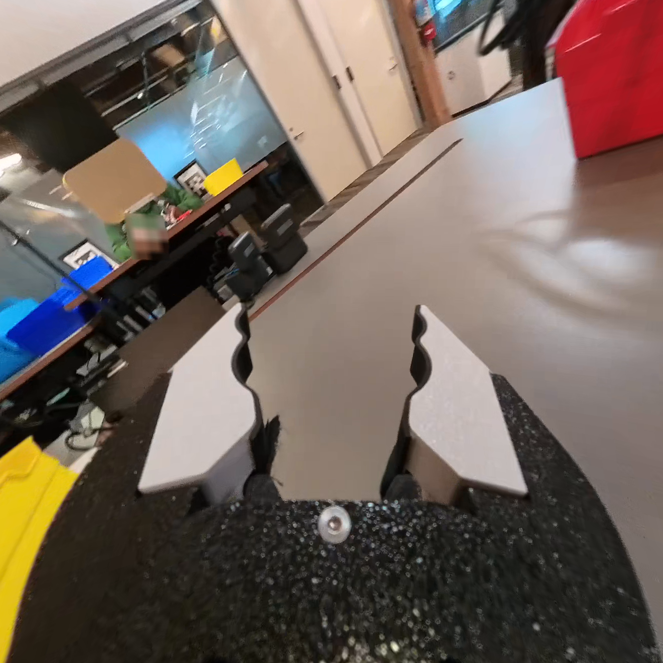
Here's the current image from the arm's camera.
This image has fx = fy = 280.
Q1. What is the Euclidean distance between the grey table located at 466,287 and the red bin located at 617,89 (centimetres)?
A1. Around 19.6cm.

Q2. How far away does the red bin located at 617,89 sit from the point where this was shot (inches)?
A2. 8.8in from the camera.

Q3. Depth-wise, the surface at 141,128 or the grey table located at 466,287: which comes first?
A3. Looks like the grey table located at 466,287.

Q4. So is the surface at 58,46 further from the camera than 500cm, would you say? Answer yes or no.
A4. no

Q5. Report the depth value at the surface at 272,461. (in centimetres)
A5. I'd estimate 20.4cm.

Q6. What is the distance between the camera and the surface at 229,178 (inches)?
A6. 66.9in, roughly.

